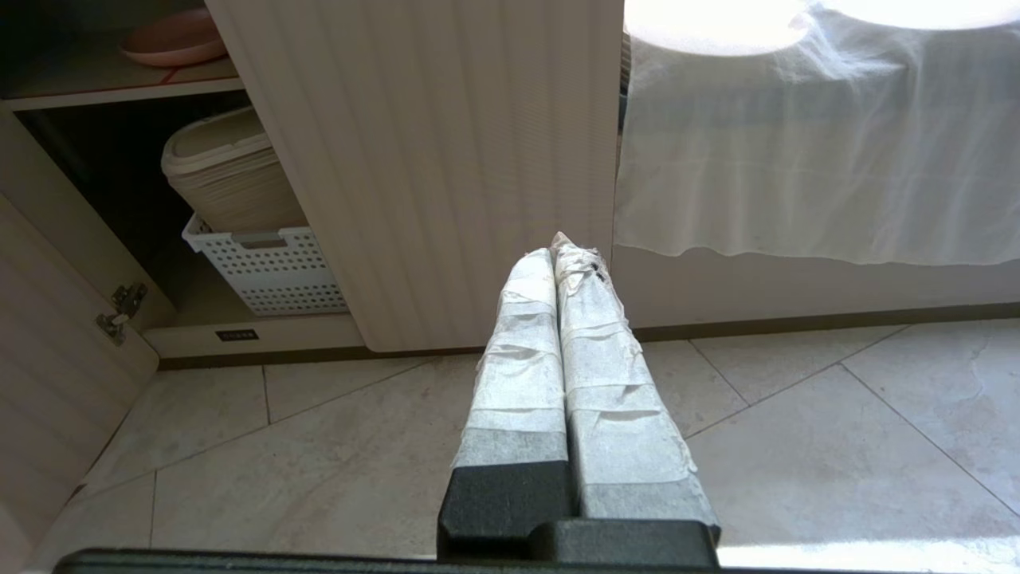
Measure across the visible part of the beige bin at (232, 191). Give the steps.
Real size ≈ 17.9 cm
Opposite edges: (200, 121), (251, 231)
Size in the image = sqrt((251 - 200)^2 + (231 - 121)^2) = 121 px
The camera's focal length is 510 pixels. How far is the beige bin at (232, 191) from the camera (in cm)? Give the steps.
Distance = focal length * real size / size in the image = 510 * 17.9 / 121 = 75.4 cm
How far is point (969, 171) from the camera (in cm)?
63.8
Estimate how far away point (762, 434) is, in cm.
75.6
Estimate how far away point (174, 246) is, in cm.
108.1
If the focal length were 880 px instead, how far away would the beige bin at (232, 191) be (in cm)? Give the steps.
Distance = focal length * real size / size in the image = 880 * 17.9 / 121 = 130.2 cm
